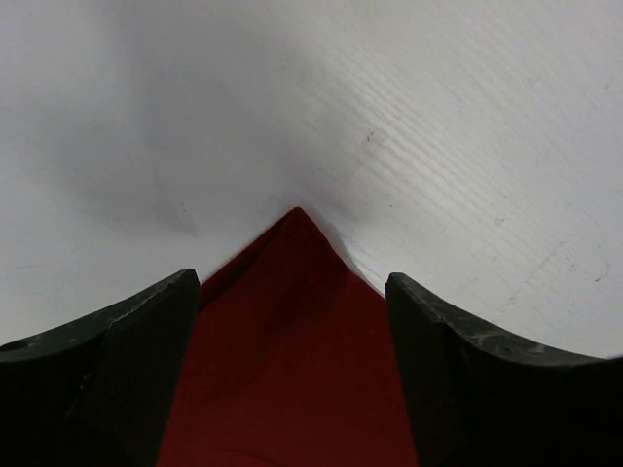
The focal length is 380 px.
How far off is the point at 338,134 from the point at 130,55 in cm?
8.4

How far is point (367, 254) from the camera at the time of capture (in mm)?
180

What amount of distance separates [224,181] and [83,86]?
0.063 meters

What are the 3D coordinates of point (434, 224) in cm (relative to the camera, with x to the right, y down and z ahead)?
(6.0, -0.6, 17.5)

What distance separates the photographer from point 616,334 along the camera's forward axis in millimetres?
208

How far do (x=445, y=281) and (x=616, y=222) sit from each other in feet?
0.279

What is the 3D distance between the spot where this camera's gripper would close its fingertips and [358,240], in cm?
4.4

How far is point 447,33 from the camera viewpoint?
144 millimetres

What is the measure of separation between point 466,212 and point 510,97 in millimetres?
51

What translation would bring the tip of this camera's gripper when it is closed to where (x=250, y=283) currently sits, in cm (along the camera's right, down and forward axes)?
(-2.0, 0.5, 2.9)

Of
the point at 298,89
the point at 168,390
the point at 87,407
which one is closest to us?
the point at 87,407

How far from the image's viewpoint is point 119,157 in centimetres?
15.5

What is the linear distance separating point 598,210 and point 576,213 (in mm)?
10

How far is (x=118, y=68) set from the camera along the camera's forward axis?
14.2 centimetres

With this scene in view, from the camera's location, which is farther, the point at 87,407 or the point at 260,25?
the point at 260,25

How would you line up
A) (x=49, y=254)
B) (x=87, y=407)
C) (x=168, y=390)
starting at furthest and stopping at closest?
(x=49, y=254)
(x=168, y=390)
(x=87, y=407)

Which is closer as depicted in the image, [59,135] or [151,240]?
[59,135]

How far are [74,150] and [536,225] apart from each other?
0.677ft

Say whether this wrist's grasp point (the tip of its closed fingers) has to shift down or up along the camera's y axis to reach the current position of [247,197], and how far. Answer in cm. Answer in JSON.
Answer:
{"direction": "up", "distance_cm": 3.4}

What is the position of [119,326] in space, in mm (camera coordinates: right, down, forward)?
(-44, 21, 90)

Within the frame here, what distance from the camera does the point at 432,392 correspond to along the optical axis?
0.314 ft

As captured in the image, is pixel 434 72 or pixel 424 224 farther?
pixel 424 224

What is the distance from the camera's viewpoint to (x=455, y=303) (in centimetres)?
19.4

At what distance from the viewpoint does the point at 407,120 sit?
156 mm

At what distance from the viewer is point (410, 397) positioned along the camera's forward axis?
0.385 ft

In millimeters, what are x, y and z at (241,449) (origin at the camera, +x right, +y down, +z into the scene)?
(-36, 123, 220)

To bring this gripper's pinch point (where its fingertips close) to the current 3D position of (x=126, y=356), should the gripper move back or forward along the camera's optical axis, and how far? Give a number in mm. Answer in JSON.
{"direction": "back", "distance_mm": 56}
